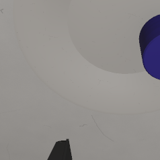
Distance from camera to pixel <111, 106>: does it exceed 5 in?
yes
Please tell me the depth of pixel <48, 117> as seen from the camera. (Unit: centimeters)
27.9 cm
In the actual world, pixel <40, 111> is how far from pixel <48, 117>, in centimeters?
1.1 cm
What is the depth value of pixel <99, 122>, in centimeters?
27.7 cm
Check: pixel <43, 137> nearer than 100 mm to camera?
no
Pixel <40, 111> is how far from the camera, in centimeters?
27.4 cm
